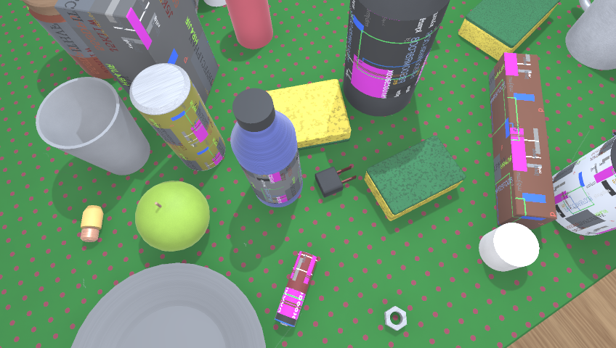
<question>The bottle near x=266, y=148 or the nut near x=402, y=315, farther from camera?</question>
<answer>the nut</answer>
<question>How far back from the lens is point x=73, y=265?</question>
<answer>about 39.9 cm</answer>
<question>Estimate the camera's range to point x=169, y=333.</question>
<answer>about 36.7 cm</answer>
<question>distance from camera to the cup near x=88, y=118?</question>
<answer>about 41.0 cm</answer>
